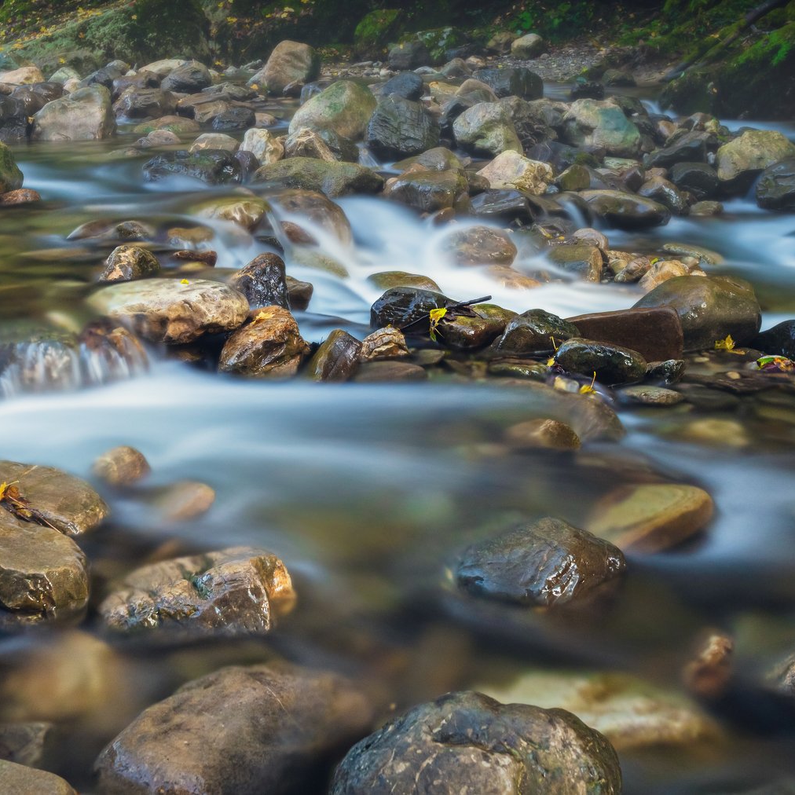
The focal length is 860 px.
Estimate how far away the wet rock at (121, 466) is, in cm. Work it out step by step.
Opposite edges: (92, 467), (150, 467)
Real size: about 30.4 cm
Size in pixels = 150 - 92 = 58 px
Distance from the camera = focal length * real size / size in pixels = 860 * 30.4 / 58 = 450.8 cm
